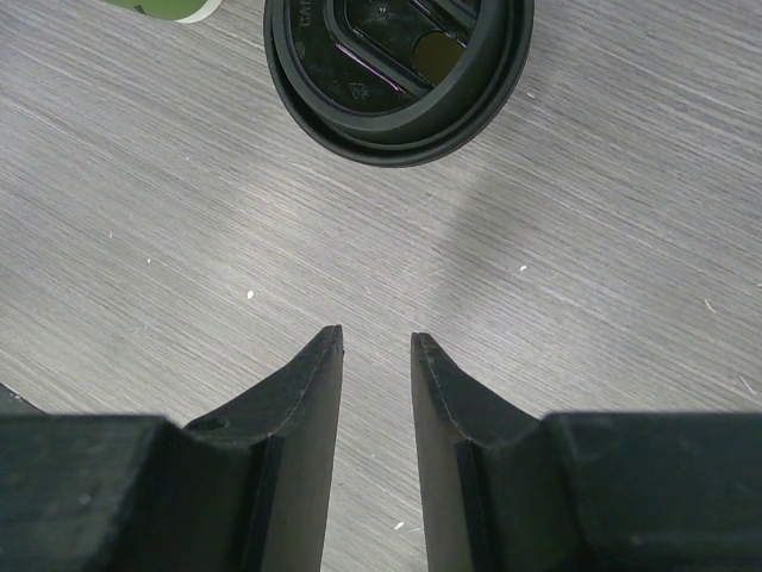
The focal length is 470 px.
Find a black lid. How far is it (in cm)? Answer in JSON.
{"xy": [389, 82], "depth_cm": 14.2}
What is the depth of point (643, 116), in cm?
22.9
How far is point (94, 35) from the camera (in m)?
0.299
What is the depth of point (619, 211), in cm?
24.1
